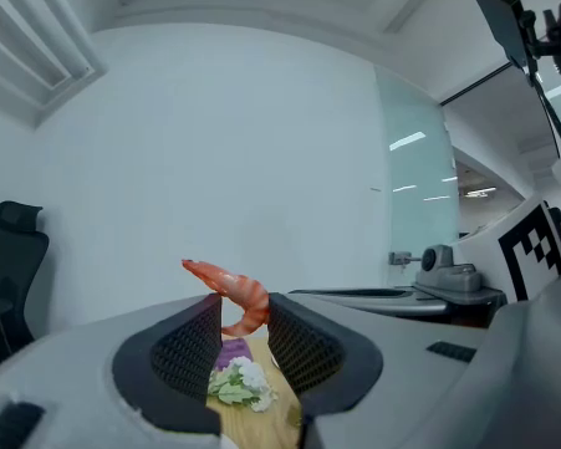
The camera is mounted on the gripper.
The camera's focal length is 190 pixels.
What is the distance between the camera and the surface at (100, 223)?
71.0 cm.

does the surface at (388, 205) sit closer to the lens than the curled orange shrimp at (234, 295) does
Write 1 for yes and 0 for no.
0

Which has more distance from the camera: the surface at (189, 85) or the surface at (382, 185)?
The surface at (382, 185).

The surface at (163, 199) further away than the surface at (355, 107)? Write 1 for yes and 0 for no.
0

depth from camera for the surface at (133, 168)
75.8 cm.

